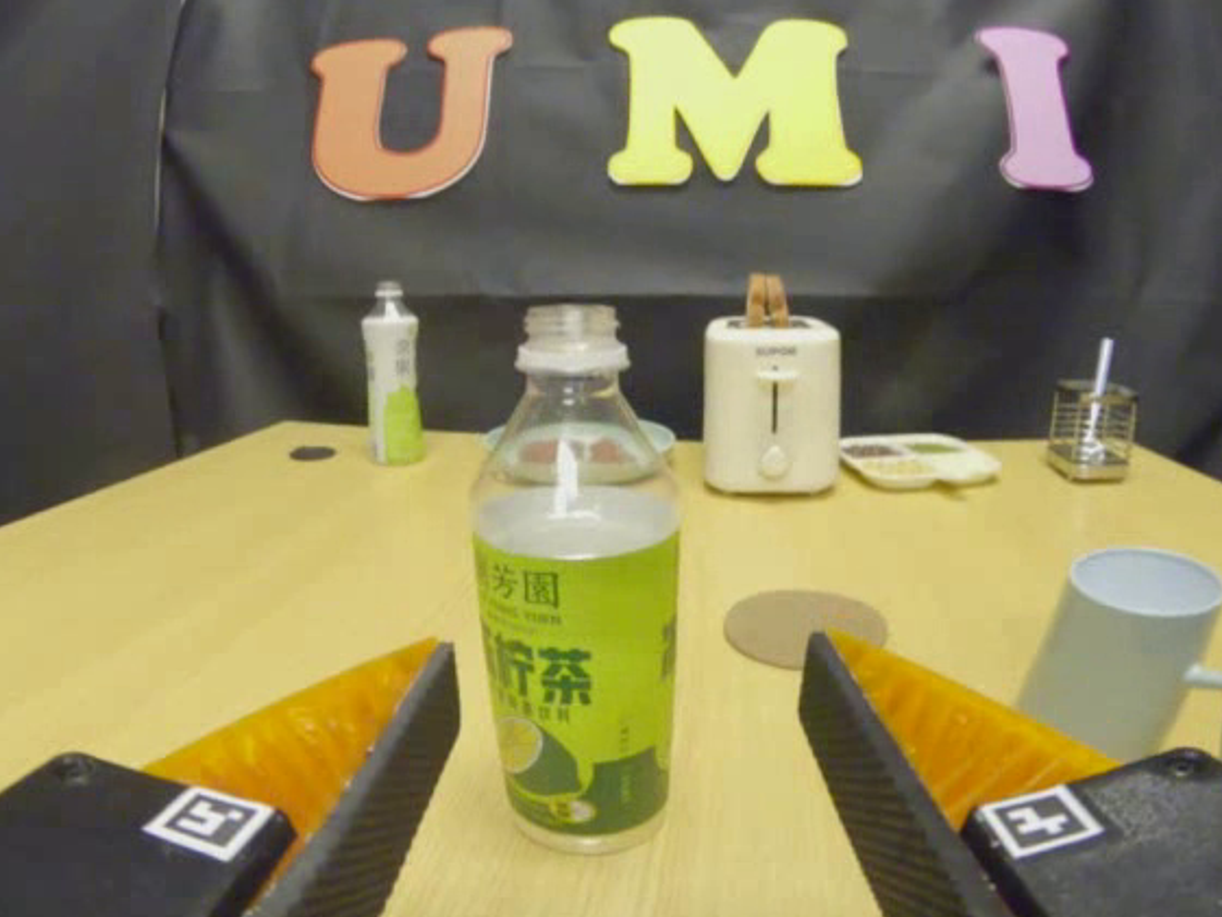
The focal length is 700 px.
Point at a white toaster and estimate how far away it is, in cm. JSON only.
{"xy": [767, 360], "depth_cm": 60.5}
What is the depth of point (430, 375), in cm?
91.9
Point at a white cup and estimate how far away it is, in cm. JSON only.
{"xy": [1116, 669], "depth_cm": 18.9}
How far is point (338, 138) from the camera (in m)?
0.876
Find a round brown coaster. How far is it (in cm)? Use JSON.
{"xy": [778, 615], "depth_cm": 38.1}
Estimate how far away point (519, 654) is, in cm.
16.8
